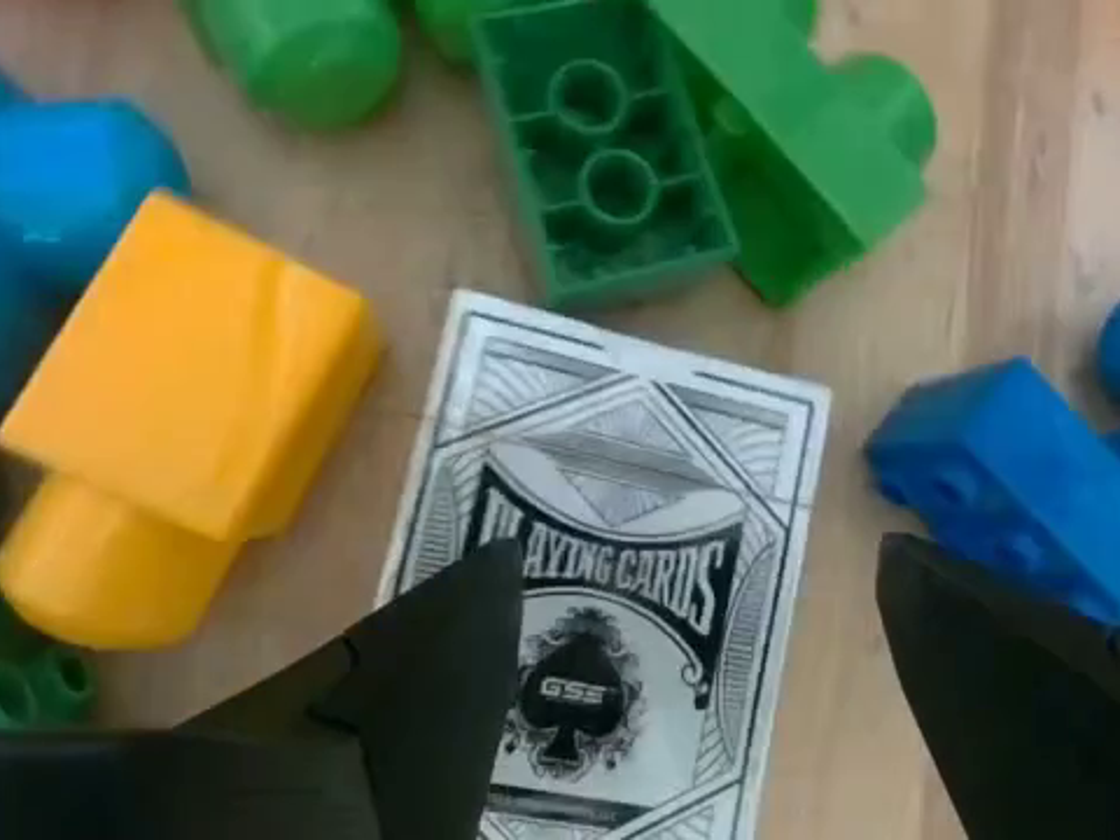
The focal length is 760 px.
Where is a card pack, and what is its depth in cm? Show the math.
Location: (610, 586)
Edges: (390, 549), (789, 620)
Span in the image = sqrt((789 - 390)**2 + (620 - 549)**2) = 405 px
Real span ~ 6.6 cm
Distance = focal length * real span / span in the image = 760 * 6.6 / 405 = 12.4 cm
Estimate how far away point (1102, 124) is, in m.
0.169
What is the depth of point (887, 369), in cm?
14.9
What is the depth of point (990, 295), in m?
0.156
